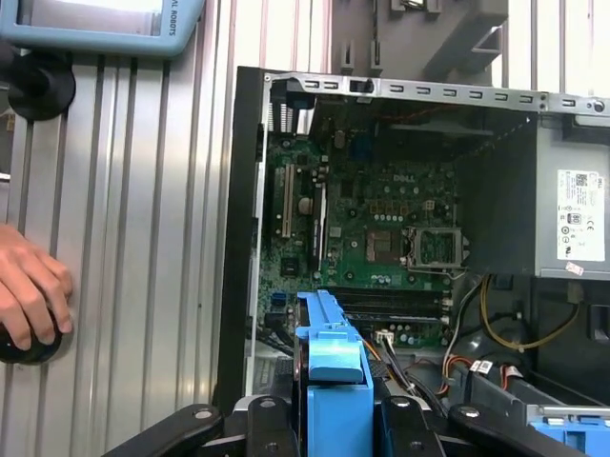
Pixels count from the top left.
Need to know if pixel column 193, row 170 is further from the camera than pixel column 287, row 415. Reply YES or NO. YES
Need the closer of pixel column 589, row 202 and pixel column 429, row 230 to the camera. pixel column 589, row 202
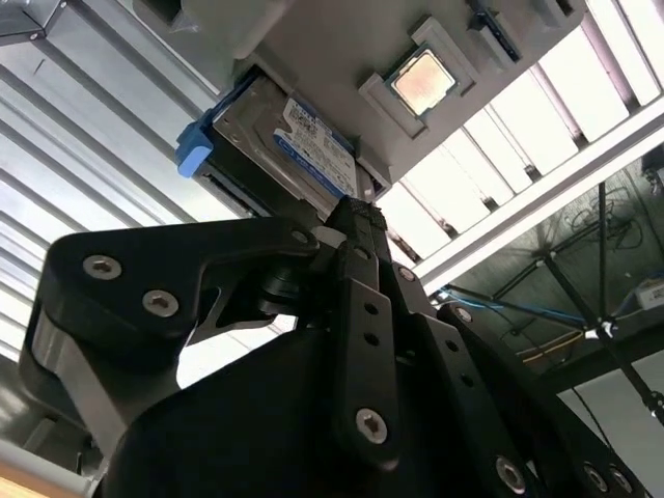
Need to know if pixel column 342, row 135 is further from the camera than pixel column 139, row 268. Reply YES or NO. YES
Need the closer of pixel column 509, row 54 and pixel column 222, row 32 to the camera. pixel column 222, row 32
